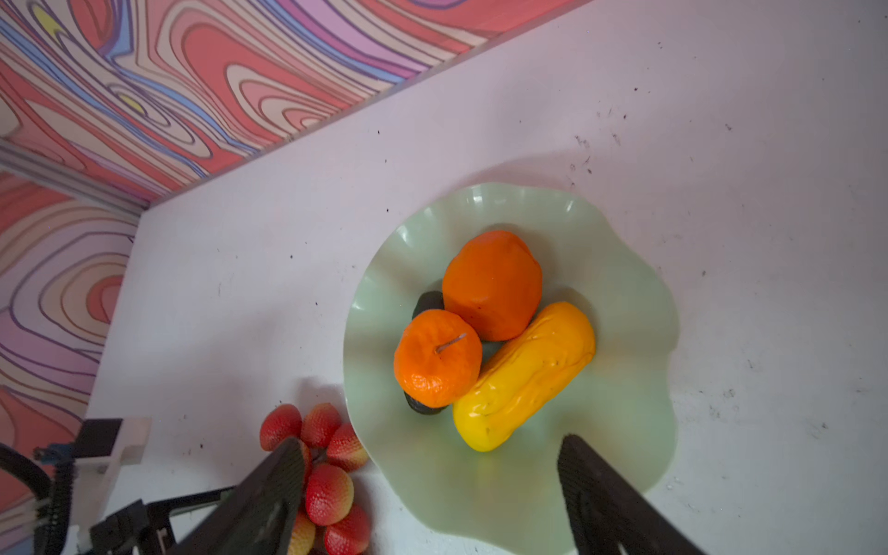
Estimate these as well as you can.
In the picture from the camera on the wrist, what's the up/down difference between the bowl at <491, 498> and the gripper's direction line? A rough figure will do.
down by 5 inches
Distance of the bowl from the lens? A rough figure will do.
8 inches
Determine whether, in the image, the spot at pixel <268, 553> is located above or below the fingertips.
below
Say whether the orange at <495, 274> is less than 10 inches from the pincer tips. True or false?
true
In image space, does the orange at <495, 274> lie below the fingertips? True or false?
false
